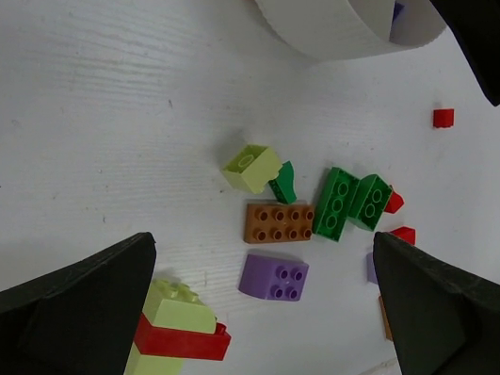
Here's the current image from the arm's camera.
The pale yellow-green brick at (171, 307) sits 5 inches from the gripper's fingertips.
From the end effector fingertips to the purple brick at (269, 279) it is 6 inches.
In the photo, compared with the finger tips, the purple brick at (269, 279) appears lower.
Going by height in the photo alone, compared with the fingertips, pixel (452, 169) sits higher.
